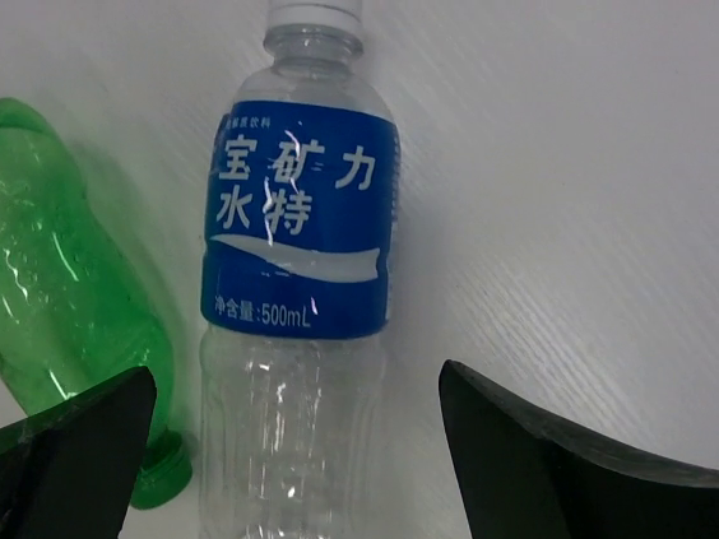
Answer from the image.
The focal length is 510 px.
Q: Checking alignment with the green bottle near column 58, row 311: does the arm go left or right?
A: left
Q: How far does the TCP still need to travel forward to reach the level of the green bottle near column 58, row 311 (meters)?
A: 0.027 meters
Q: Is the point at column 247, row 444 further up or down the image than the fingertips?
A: down
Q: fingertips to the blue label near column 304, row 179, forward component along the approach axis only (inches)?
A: 1.4 inches
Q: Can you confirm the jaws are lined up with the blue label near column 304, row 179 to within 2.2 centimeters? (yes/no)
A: no
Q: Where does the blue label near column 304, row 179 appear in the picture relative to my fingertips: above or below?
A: above
